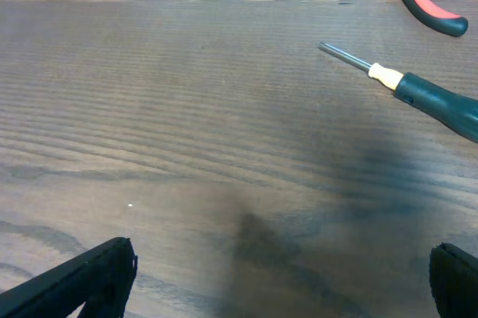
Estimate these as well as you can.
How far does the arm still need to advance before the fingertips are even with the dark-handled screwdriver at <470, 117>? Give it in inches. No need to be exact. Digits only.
4
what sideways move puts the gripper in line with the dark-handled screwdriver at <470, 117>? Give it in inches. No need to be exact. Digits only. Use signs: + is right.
4
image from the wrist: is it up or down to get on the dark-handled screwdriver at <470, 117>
up
